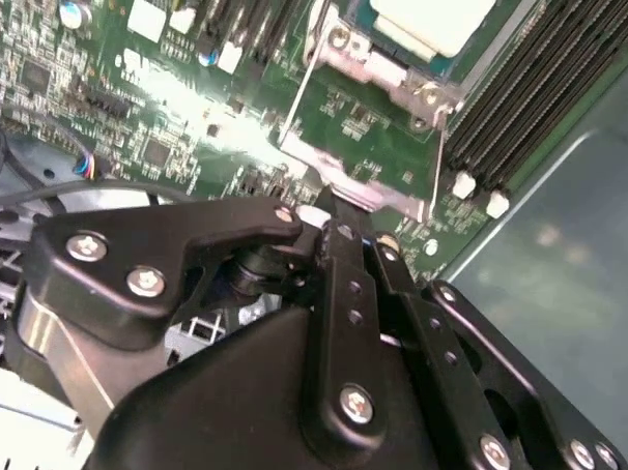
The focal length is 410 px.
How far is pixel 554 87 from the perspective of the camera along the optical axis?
17.7 centimetres

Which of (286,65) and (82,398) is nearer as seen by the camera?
(82,398)

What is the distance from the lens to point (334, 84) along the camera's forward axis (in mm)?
180

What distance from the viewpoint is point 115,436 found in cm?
5.2

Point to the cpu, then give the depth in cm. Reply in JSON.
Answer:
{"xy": [430, 6], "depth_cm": 15.6}

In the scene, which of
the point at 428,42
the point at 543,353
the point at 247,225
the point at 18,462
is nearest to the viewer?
the point at 247,225

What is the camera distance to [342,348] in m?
0.075

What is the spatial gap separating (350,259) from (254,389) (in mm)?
55

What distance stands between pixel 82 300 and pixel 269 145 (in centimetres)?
14.0

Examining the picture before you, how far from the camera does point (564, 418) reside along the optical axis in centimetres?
9.2

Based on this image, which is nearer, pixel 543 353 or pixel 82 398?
pixel 82 398

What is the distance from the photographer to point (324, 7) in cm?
16.1

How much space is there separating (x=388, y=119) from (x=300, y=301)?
4.48 inches

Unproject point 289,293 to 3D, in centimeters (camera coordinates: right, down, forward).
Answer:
(-0.7, 1.7, 11.7)

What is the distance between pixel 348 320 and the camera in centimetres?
8.4

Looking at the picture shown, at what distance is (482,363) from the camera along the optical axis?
0.108 m

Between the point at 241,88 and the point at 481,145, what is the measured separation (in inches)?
4.45

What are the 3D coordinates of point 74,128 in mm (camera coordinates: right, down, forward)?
(-113, -50, 190)
